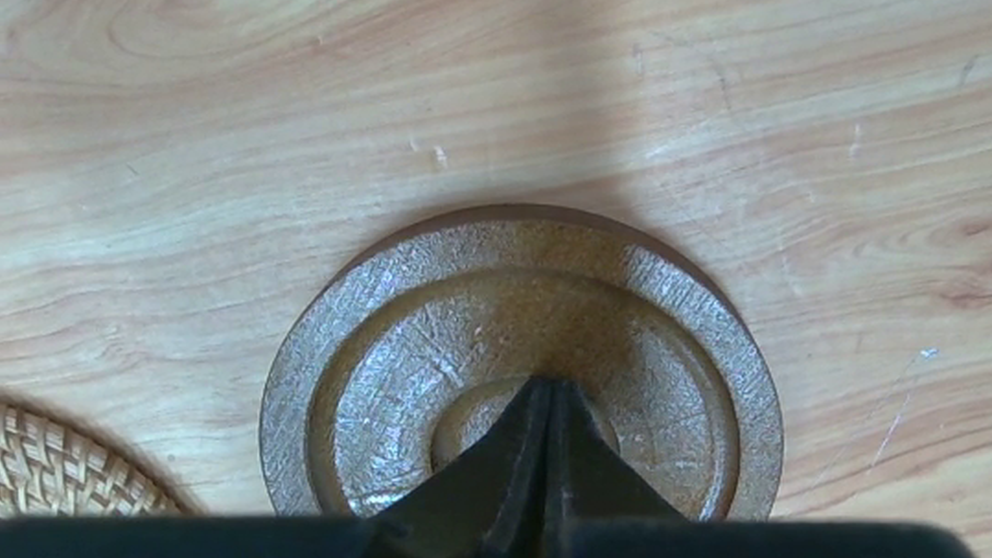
fingertip distance (the tan woven coaster seen at 54,470) ... 11 cm
measured fingertip distance to the brown coaster seen at 473,301 ... 3 cm
